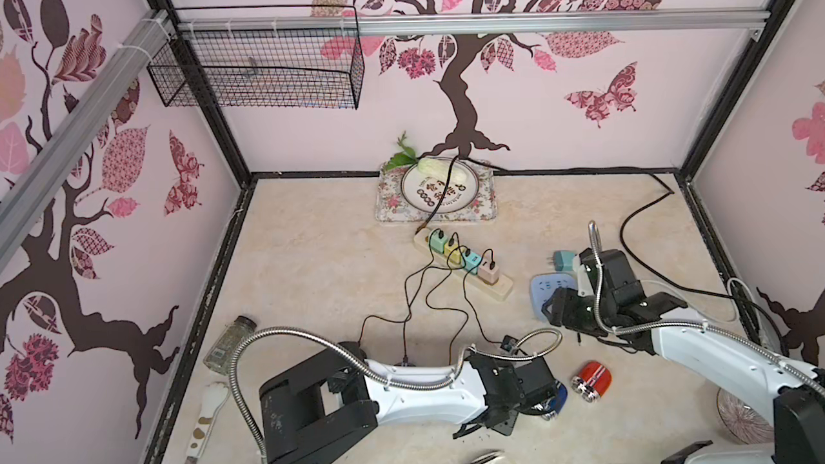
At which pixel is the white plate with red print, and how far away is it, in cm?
(462, 190), 118.3 cm
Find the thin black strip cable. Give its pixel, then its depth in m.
(460, 159), 1.237 m
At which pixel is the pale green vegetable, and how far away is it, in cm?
(433, 167), 118.3 cm
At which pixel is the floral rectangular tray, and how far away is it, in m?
(391, 204), 1.159 m
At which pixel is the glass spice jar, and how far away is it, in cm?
(230, 344), 89.1 cm
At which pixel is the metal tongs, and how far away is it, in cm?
(496, 455), 80.5 cm
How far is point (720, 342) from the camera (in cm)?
54.4
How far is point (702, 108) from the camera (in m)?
1.16
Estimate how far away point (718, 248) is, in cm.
114.7
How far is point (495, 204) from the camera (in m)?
1.16
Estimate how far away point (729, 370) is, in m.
0.52
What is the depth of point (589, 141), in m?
1.21
